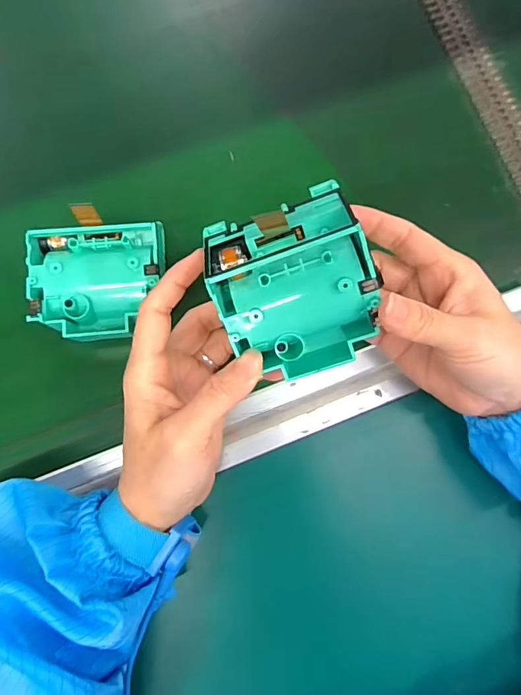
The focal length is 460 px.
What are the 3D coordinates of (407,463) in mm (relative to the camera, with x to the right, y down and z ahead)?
(152, 121, 476)

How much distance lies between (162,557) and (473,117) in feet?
1.16

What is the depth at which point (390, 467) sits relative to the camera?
48.4 cm

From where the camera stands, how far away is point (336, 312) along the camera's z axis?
0.21 m

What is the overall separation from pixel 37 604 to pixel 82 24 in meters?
0.64

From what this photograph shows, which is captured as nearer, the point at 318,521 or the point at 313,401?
the point at 313,401

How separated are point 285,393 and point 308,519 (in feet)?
0.88

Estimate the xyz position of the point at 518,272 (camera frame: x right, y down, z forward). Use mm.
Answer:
(177, -51, 315)

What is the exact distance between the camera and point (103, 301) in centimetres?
26.7

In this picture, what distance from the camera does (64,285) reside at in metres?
0.26

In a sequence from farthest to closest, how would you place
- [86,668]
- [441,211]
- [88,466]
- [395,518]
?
[395,518] > [441,211] > [88,466] > [86,668]

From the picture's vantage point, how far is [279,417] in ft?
0.95

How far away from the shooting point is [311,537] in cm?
49.8

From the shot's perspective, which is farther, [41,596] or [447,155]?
[447,155]

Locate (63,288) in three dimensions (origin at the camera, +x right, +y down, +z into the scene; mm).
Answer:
(-113, -34, 263)

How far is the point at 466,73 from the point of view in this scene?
1.102 feet

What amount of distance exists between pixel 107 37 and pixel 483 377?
627mm

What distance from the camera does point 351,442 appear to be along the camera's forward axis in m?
0.50

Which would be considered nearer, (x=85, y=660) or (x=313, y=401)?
(x=85, y=660)

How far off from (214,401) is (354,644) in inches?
15.40

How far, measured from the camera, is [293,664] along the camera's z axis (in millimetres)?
465

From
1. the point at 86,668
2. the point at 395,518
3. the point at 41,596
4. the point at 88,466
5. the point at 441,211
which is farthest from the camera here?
the point at 395,518

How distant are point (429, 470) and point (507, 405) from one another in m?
0.25
